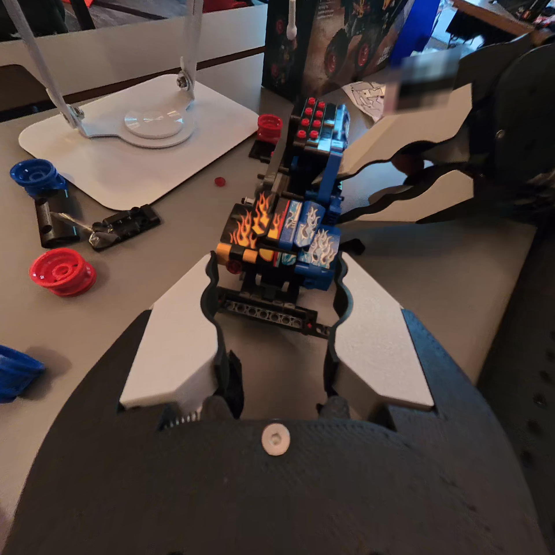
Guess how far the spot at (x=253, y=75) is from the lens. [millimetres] 370 millimetres
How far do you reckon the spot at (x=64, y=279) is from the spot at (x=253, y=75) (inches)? 15.7 inches
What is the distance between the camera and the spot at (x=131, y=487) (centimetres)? 4.3 centimetres
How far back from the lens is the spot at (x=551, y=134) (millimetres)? 145 millimetres
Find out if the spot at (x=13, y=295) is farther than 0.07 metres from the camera yes
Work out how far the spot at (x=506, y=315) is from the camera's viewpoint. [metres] 0.213 metres
